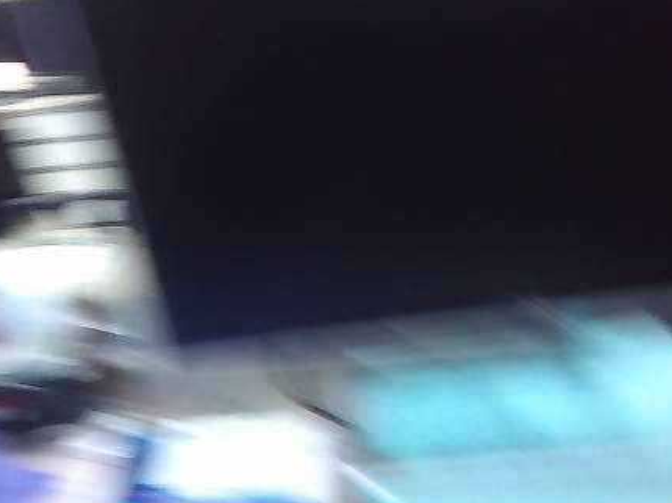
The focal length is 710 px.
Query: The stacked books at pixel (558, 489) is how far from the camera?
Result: Approx. 437 millimeters
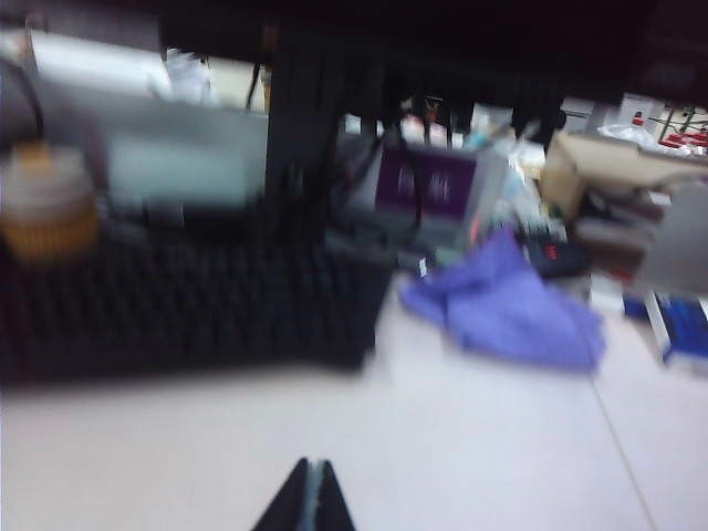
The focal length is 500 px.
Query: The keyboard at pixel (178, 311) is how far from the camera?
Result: Approx. 441 millimeters
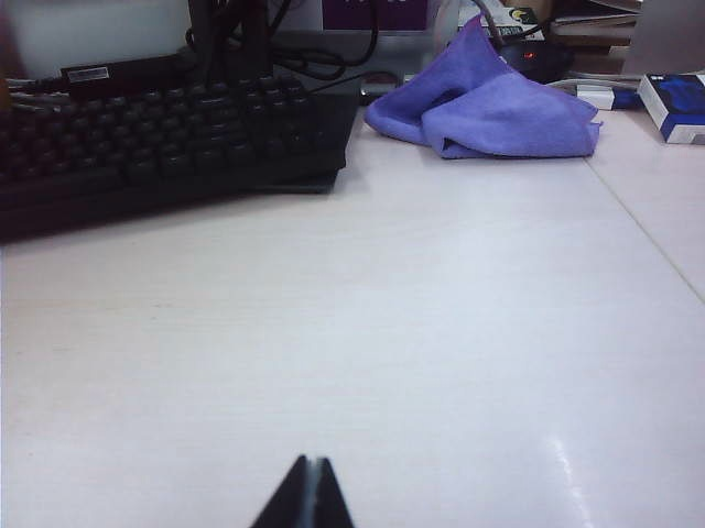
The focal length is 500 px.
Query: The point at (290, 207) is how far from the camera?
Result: Approx. 396 millimeters
